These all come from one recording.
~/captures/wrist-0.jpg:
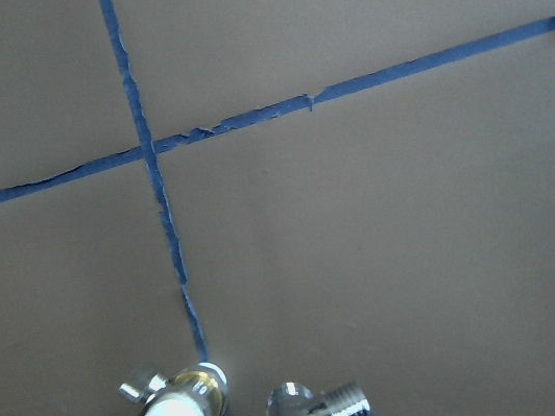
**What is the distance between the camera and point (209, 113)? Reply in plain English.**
The camera is 35.8 centimeters from point (209, 113).

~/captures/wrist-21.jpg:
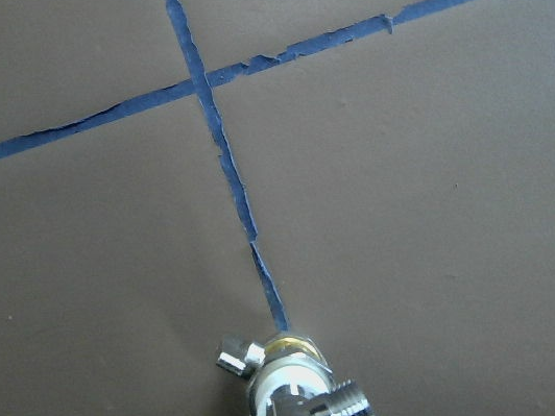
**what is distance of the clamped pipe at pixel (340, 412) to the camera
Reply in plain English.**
Maybe 15.9 centimeters.

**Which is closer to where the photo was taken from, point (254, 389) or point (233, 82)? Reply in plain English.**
Point (254, 389) is nearer.

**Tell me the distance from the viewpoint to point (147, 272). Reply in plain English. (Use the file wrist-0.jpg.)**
35.7 centimeters from the camera.

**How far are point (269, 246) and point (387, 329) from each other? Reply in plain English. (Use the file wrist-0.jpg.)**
Looks like 10.1 centimeters.

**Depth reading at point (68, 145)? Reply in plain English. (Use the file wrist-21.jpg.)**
It's 29.8 centimeters away.

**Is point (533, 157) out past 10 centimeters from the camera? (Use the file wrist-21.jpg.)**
yes

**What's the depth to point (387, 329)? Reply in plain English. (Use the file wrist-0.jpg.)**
It's roughly 34.3 centimeters from the lens.

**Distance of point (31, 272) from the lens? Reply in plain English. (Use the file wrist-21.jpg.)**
It's roughly 29.2 centimeters from the lens.

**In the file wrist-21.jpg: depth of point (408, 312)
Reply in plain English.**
Roughly 30.1 centimeters.

